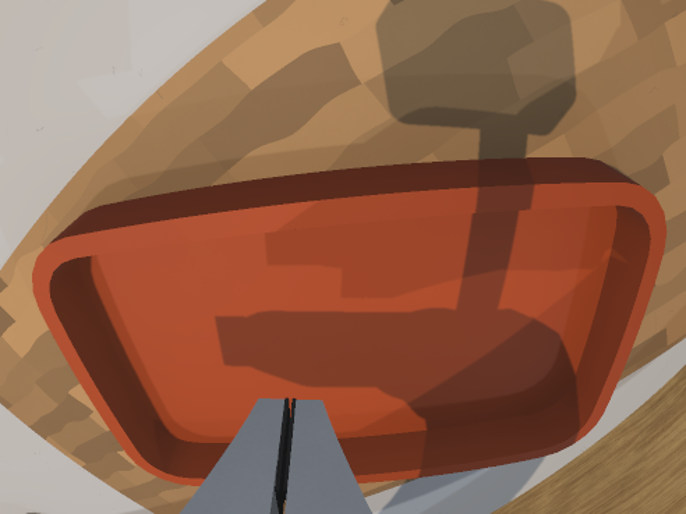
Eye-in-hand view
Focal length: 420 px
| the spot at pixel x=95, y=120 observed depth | 11.6 cm |
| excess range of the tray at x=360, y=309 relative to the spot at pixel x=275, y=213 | 4.2 cm |
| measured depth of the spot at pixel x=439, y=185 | 10.8 cm |
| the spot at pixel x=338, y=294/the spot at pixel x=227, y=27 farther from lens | the spot at pixel x=338, y=294 |
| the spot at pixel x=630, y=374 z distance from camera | 18.1 cm |
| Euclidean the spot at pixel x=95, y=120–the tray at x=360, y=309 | 11.2 cm |
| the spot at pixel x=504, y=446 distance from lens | 17.0 cm |
